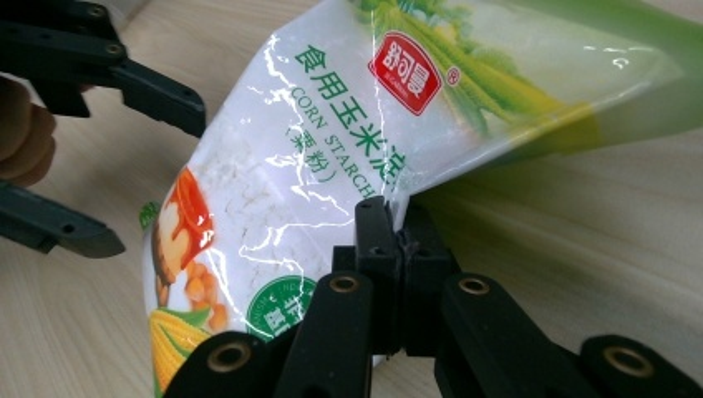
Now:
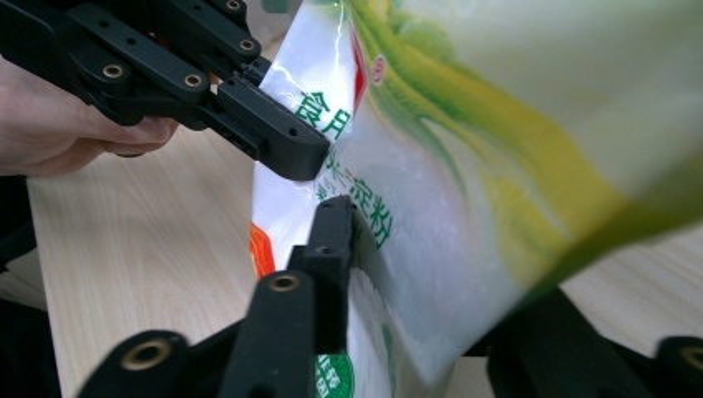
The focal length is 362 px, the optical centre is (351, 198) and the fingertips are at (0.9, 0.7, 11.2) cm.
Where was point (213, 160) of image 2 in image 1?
[94, 155]
